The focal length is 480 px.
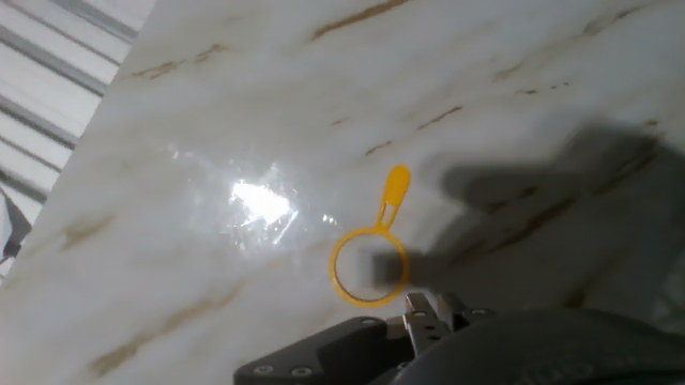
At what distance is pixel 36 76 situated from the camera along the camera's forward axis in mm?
364

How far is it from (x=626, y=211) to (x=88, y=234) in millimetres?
407

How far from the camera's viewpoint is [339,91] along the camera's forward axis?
368 millimetres

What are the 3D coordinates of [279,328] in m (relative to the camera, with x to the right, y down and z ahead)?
(-0.052, 0.101, 0.365)

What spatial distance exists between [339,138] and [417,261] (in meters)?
0.111

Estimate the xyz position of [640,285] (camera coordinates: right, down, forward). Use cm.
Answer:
(22.2, 6.9, 37.1)

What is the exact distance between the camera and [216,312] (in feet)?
1.196

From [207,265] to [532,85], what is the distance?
0.283m

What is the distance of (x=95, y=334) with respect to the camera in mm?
363

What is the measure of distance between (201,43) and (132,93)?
0.064 meters

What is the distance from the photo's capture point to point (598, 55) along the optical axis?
0.373m

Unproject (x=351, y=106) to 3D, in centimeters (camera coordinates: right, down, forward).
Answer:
(0.2, -6.7, 36.8)

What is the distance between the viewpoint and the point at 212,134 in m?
0.366

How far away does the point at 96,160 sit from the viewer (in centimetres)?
36.4

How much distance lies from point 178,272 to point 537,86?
0.307 metres

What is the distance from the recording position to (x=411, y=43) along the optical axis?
0.370 m

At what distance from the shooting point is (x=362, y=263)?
0.367 m
